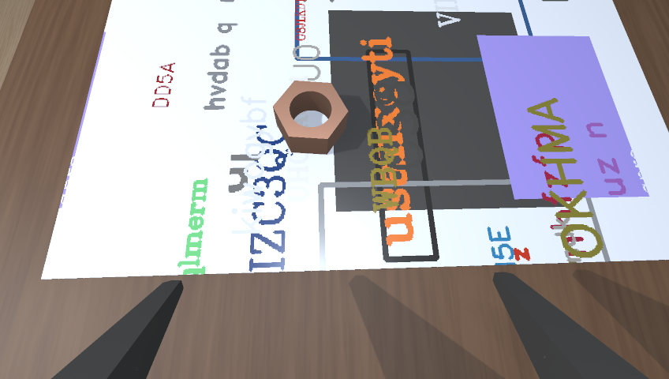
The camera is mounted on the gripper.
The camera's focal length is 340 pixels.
<question>Robot: what's my move to the nut in my own frame, on all axes (m)? Reply in plain English.</question>
<answer>0.015 m to the left, 0.031 m up and 0.127 m forward to reach the nut.</answer>
<question>Is point (614, 183) located at the right of the gripper, in this picture?</question>
<answer>yes</answer>
<question>Please find the distance between point (248, 79) and the gripper's fingertips. Report lengths in m. Reply in plain English.</question>
<answer>I'd put it at 0.166 m.</answer>
<question>What is the Euclidean distance from the gripper fingertips to point (25, 88) (m)? Reply in plain English.</question>
<answer>0.246 m, roughly.</answer>
<question>How much approach distance remains between the fingertips and point (614, 183) (m)? Reply in plain English.</question>
<answer>0.103 m more.</answer>
